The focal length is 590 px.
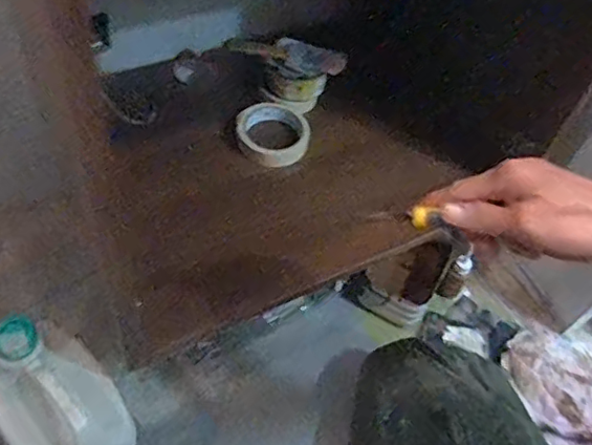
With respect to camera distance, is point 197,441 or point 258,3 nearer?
point 258,3

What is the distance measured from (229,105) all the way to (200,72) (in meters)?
0.064

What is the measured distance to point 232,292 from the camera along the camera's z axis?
899 millimetres

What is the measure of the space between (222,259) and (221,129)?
194 millimetres

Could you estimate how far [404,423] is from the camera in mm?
702

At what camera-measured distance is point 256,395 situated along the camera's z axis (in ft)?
2.898

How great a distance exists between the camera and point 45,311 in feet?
2.712

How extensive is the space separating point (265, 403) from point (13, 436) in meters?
0.366

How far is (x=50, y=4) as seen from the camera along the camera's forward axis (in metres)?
0.736

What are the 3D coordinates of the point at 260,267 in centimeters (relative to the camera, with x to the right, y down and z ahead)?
(-5.6, 6.4, 91.0)

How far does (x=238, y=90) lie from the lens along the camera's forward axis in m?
0.839

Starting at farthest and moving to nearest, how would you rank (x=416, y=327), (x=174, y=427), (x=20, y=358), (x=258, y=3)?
(x=416, y=327) → (x=174, y=427) → (x=258, y=3) → (x=20, y=358)

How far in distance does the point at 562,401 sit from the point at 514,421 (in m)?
0.203

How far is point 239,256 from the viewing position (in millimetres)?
901

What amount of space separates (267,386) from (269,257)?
181 mm

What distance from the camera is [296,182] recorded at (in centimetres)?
90.6

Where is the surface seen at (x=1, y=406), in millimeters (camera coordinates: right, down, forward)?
(-296, 181, 611)

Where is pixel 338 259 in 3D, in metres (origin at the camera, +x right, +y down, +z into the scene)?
(0.064, 0.054, 0.936)

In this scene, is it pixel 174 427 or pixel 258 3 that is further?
pixel 174 427

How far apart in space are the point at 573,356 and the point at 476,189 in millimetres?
603

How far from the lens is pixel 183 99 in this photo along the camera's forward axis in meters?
0.846

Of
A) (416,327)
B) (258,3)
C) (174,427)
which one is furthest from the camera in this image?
(416,327)

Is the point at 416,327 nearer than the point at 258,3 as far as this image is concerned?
No
